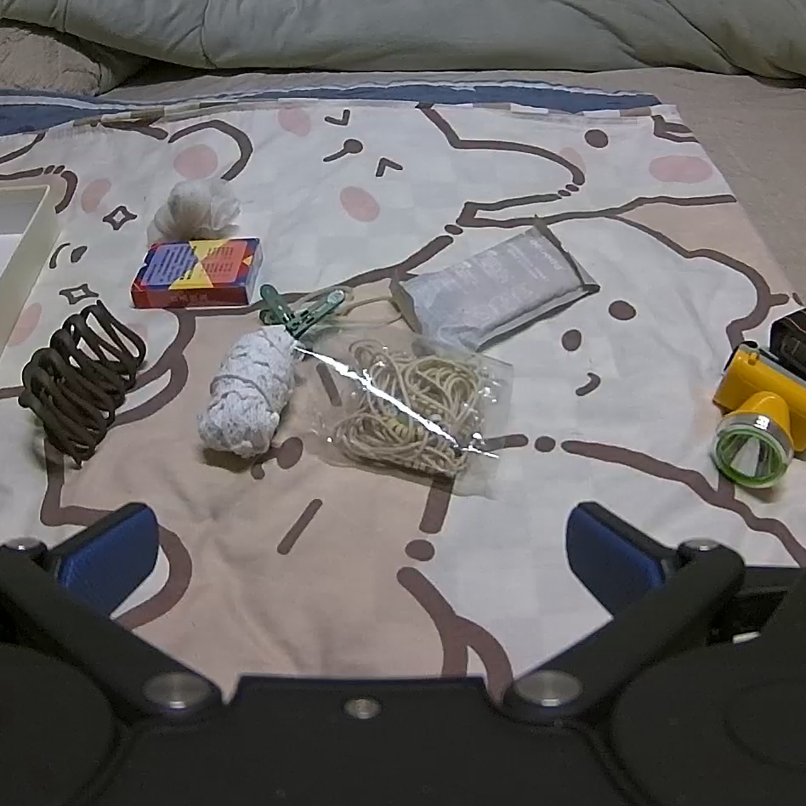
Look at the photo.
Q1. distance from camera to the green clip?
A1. About 41.4 cm

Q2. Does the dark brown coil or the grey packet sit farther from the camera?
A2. The grey packet

